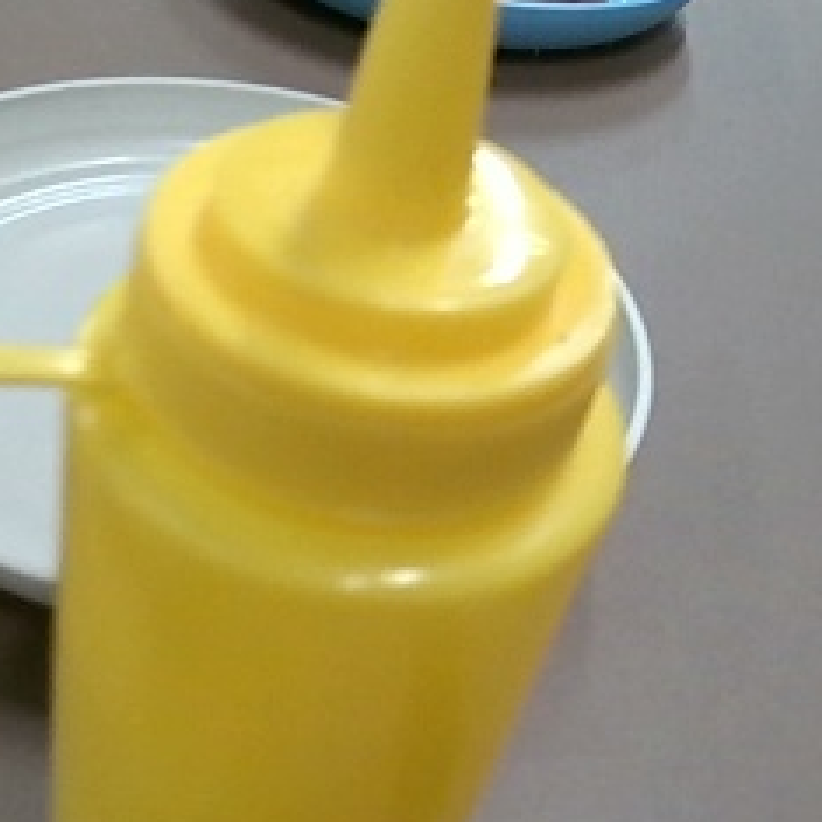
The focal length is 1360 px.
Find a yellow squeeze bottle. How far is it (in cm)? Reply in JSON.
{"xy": [351, 463], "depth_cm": 9.4}
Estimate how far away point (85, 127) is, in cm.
36.9
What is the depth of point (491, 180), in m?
0.104
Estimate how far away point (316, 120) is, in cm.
10.7
